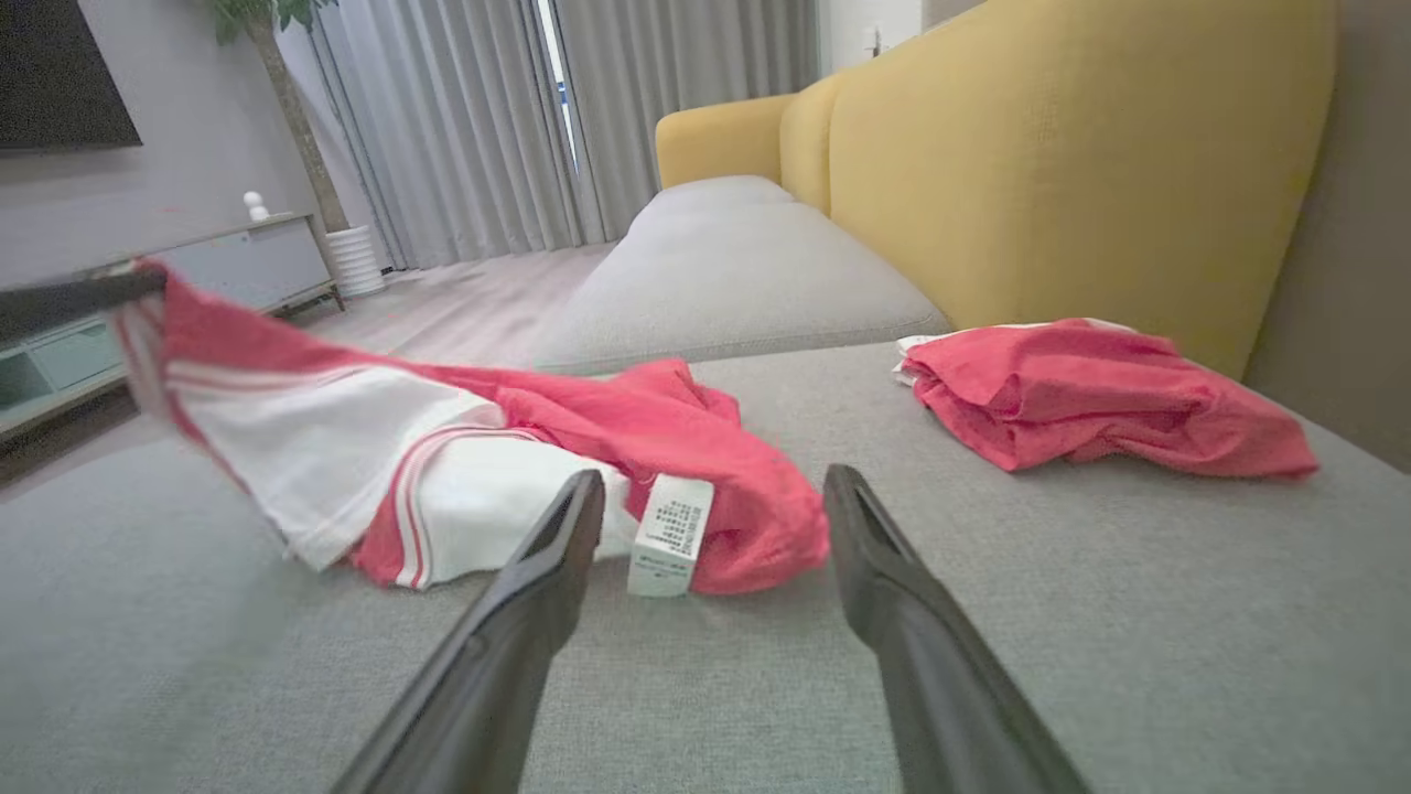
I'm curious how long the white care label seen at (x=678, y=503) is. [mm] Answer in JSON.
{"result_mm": 52}
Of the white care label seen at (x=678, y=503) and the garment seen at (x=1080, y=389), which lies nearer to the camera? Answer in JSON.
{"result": "white care label"}
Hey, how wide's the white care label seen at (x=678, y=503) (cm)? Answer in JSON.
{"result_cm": 2.5}
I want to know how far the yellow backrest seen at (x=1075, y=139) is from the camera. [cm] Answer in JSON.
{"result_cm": 49.0}
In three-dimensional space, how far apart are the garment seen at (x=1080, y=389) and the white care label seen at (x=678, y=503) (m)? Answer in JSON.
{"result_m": 0.200}
